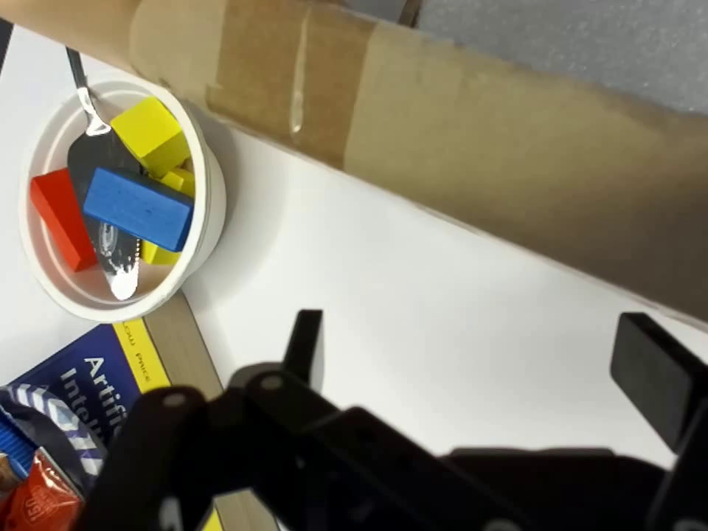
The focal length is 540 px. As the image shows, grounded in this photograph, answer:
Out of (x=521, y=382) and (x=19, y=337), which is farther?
(x=19, y=337)

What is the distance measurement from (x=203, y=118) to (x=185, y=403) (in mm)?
310

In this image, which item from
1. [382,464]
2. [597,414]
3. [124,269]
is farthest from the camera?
[124,269]

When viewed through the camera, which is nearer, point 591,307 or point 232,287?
point 591,307

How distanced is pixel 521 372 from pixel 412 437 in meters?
0.075

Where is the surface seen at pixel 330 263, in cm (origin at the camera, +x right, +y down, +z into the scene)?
(-1.5, -0.1, 34.0)

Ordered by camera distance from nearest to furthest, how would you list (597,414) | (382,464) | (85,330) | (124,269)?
(382,464) < (597,414) < (124,269) < (85,330)

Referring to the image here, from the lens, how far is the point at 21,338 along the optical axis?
45.6 cm

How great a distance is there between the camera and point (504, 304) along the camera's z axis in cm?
29.7

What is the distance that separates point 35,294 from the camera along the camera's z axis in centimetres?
45.0

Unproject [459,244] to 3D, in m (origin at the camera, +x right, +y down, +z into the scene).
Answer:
(0.060, -0.012, 0.307)

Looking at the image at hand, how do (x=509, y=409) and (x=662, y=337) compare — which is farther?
(x=509, y=409)

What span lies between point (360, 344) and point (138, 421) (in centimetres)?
23.4

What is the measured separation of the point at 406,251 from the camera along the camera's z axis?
0.319m

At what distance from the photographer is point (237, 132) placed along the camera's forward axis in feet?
1.204

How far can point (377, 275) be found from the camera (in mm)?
327

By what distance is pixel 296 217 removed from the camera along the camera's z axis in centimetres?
34.9

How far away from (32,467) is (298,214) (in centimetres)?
20.7

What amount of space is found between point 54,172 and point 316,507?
1.079ft

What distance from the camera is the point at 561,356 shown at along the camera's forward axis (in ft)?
0.936

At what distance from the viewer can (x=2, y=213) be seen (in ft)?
1.526

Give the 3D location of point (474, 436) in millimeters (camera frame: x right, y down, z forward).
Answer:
(68, 97, 303)

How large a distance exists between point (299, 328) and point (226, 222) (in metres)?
0.244
